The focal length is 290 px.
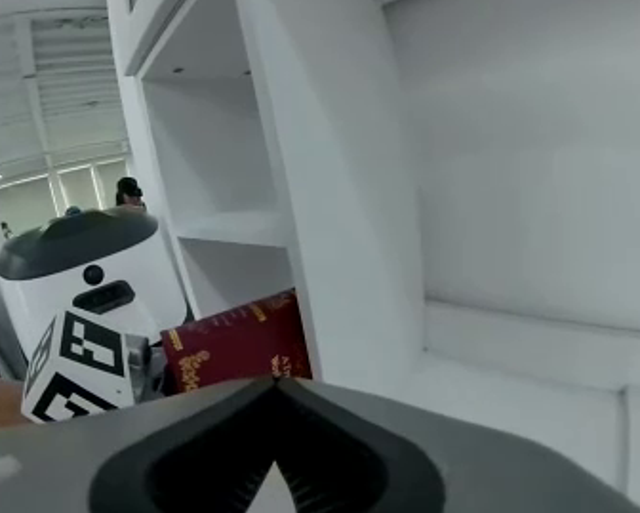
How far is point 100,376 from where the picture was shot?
15.4cm

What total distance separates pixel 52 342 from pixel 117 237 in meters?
0.613

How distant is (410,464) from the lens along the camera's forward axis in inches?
2.29

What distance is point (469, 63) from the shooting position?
0.910 ft

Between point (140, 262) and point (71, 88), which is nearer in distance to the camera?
point (140, 262)

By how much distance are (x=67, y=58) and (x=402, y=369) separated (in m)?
2.930

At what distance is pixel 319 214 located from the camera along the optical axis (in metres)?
0.227

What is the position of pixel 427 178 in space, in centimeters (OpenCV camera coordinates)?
(14.0, -9.9, 35.9)

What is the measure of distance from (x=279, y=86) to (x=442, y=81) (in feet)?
0.744

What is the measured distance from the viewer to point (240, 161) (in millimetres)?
460

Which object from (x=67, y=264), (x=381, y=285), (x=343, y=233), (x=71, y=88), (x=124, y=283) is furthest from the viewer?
(x=71, y=88)

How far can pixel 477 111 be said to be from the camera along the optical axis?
11.61 inches

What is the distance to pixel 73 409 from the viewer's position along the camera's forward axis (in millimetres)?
142

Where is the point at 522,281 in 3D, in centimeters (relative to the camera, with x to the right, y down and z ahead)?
(25.5, 3.2, 33.2)

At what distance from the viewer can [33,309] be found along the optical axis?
19.11 inches

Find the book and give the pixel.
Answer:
(235, 338)

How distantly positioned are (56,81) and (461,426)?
127.59 inches

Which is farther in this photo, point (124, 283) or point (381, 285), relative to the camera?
point (124, 283)
